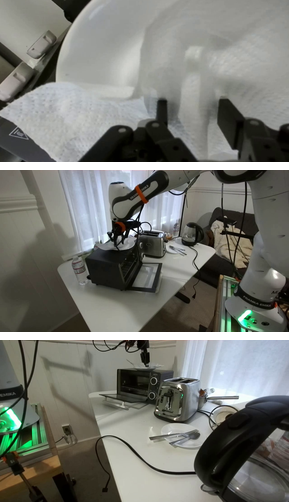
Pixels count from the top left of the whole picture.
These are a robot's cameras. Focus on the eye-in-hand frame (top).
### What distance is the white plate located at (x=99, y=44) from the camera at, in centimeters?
About 15.0 centimeters from the camera.

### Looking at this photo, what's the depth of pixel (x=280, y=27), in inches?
5.2 inches, roughly.

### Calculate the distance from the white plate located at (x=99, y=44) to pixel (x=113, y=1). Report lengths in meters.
It's about 0.032 meters.

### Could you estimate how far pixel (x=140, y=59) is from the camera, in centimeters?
About 15.8 centimeters from the camera.

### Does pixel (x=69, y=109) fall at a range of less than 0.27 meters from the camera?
Yes.

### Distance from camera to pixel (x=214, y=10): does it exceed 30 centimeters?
No.

